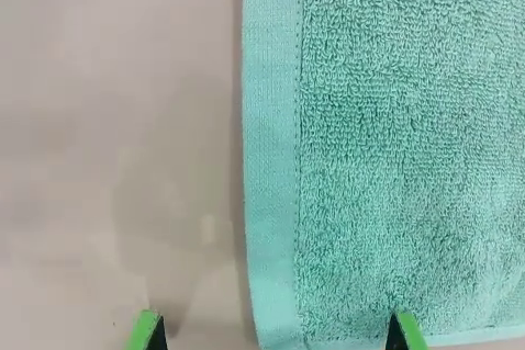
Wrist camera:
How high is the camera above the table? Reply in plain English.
The camera is at 0.12 m.
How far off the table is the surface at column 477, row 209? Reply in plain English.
Its height is 0.00 m.
